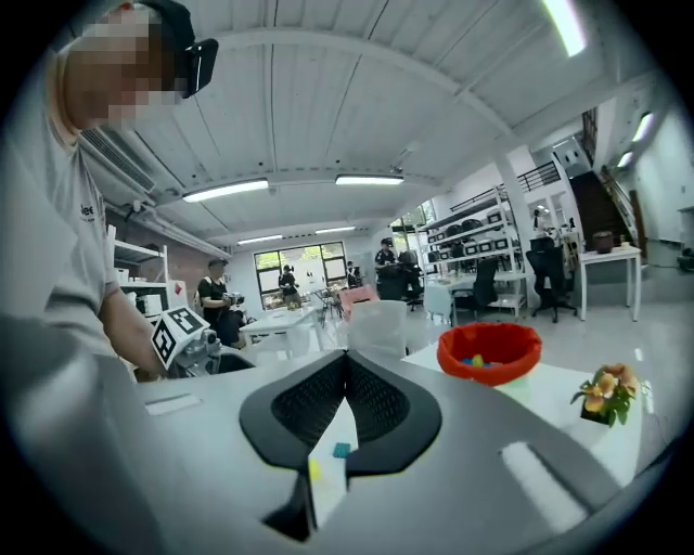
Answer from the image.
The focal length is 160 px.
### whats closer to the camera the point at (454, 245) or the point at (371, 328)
The point at (371, 328) is nearer.

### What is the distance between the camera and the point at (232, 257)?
15.7 feet or so.

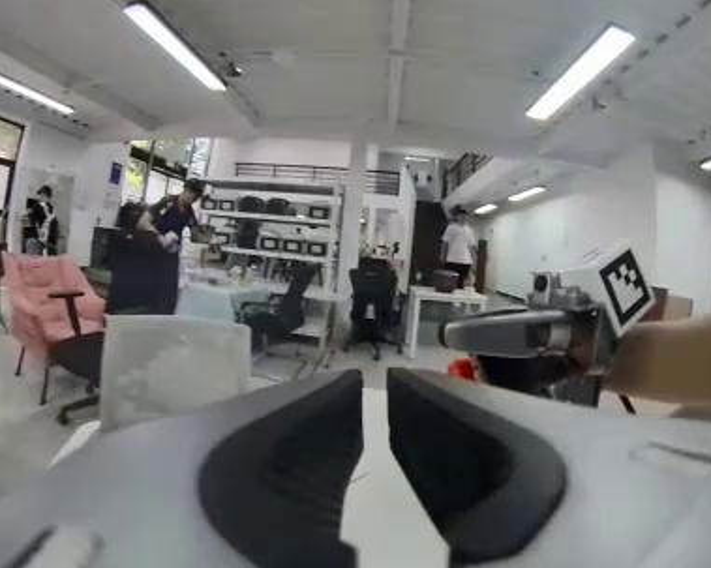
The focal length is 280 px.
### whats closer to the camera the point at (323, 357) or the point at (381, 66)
The point at (381, 66) is nearer.

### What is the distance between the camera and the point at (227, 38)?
5.8 feet or so.

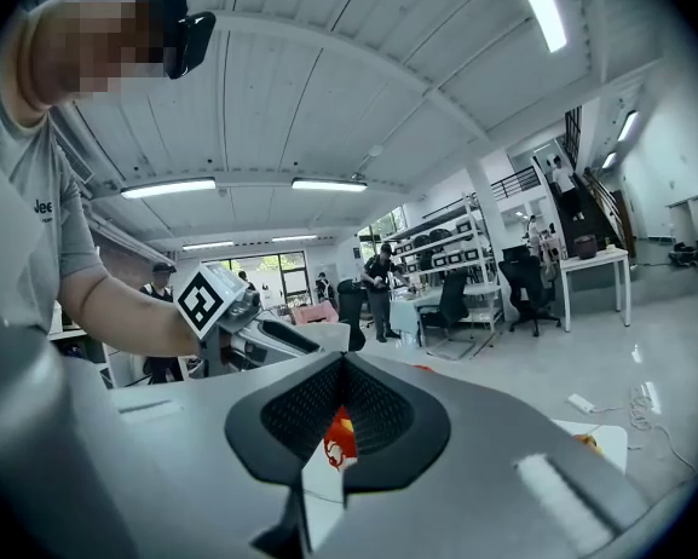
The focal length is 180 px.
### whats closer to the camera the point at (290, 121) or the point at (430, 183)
The point at (290, 121) is nearer.

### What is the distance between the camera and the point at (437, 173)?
9.6 feet or so.

